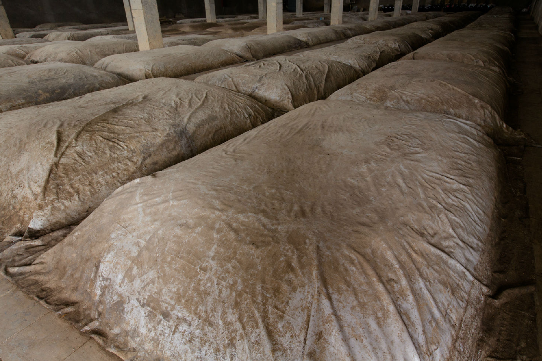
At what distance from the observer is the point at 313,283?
0.79m

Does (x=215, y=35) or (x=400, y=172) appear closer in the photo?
(x=400, y=172)

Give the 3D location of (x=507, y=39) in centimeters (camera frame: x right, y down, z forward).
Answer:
(368, -220, 446)

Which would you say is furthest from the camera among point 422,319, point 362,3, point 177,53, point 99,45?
point 362,3

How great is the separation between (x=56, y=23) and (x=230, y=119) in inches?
467

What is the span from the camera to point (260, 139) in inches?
57.3

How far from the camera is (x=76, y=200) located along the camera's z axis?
1440 millimetres

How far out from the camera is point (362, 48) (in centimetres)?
343

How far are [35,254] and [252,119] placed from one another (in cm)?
147

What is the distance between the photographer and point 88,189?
4.83ft

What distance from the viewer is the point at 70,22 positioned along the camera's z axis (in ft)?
40.0

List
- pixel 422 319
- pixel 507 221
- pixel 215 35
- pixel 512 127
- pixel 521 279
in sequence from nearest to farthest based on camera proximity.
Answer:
pixel 422 319 < pixel 521 279 < pixel 507 221 < pixel 512 127 < pixel 215 35

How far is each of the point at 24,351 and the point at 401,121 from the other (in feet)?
5.92

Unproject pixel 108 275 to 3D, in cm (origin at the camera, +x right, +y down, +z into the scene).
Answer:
(-55, 32, 98)

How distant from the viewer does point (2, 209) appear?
1.41 m

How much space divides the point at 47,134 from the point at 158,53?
2.14 meters

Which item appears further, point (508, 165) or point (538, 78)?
point (538, 78)

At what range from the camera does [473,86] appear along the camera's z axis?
1988 mm

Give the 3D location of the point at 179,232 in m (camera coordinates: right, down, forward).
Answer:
(-0.29, 0.16, 0.92)

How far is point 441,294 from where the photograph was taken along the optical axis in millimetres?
847

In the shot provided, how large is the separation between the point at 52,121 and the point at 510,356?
223cm

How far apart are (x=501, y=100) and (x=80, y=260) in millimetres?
2708

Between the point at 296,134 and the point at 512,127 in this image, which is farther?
the point at 512,127
